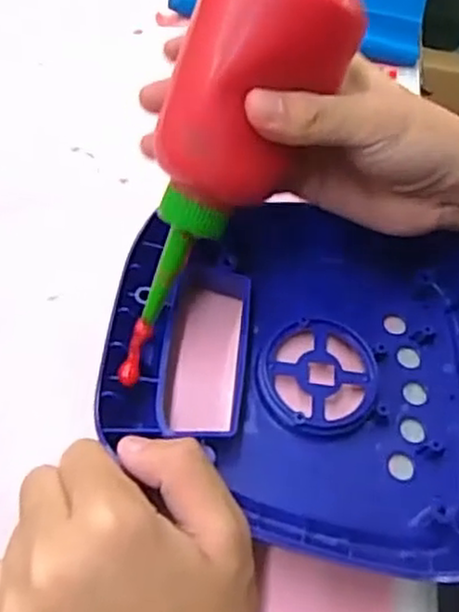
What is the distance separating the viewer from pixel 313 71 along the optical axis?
27.1 cm

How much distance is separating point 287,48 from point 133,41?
22.7 cm

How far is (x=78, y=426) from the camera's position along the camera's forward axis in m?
0.325

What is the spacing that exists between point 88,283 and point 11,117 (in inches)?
5.05

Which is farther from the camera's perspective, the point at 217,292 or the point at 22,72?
the point at 22,72

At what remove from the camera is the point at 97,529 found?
234mm

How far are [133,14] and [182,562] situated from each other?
36.0 cm

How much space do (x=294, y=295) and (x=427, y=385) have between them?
0.078 metres

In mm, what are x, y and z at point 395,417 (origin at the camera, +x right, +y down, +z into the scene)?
(77, 49, 335)

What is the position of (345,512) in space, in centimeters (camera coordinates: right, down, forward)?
(4.9, 8.5, 31.5)

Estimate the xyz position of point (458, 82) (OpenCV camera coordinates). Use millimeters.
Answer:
(371, -365, 1093)

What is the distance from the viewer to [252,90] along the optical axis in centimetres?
26.0

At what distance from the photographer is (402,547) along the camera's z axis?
1.015ft

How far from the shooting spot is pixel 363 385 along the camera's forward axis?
336mm

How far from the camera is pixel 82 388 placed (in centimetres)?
33.3

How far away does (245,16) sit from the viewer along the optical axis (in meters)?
0.246

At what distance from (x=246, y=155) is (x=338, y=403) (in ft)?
0.430

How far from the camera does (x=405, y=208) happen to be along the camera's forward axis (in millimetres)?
315
